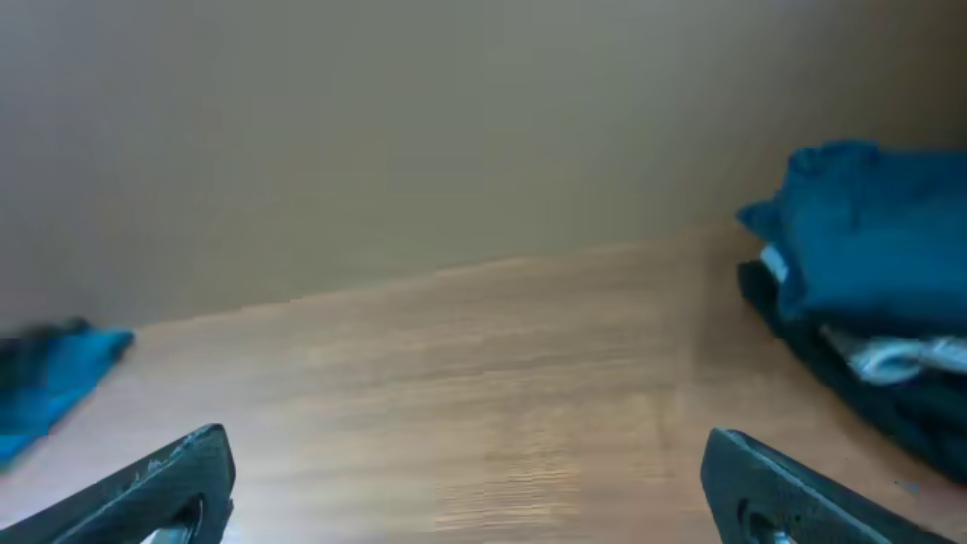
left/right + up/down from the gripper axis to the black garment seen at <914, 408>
You'd move 23.9 centimeters right and 10.8 centimeters down.

